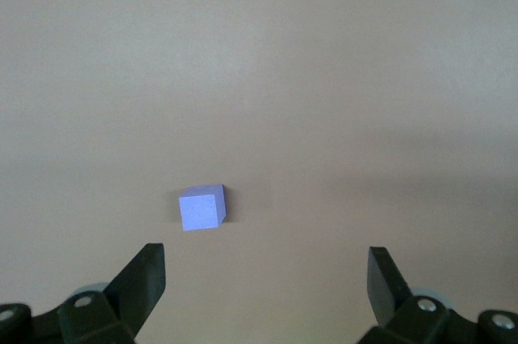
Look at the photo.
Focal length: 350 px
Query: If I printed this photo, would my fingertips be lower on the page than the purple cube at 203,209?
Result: yes
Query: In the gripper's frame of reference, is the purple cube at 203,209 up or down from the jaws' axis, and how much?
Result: 3.9 inches down
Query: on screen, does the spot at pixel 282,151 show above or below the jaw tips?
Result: above
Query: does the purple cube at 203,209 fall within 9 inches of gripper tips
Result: no
